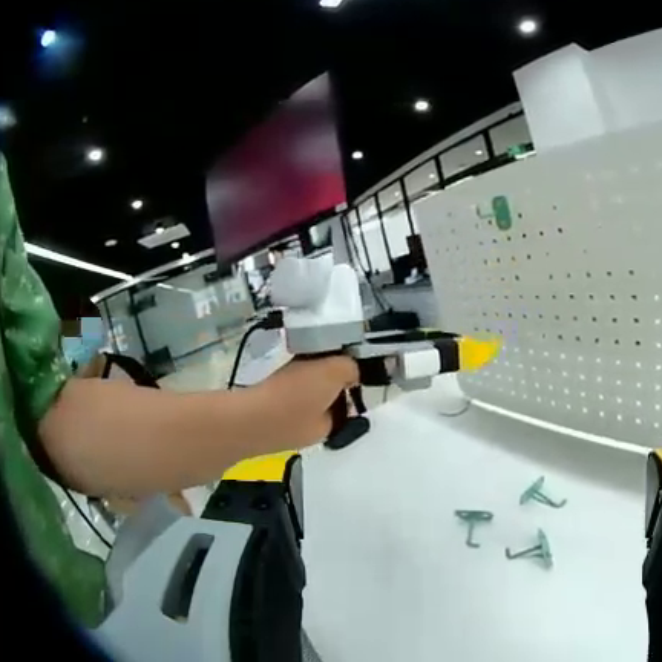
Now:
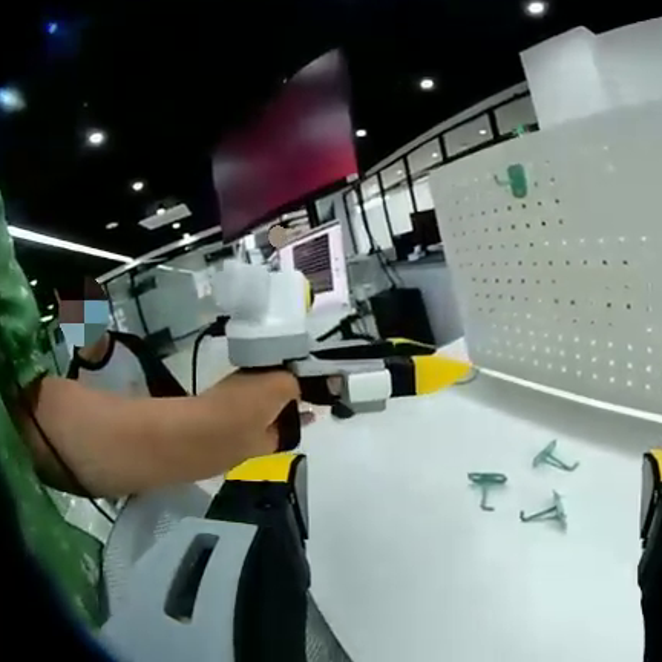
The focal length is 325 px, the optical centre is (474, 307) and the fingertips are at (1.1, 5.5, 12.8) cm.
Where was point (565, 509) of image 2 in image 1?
[550, 548]
